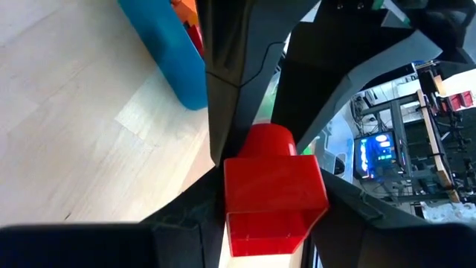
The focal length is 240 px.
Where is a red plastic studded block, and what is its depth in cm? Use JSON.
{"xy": [275, 190], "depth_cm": 7.5}
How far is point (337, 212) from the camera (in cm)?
7.1
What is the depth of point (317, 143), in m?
0.505
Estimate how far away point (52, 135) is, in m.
0.190
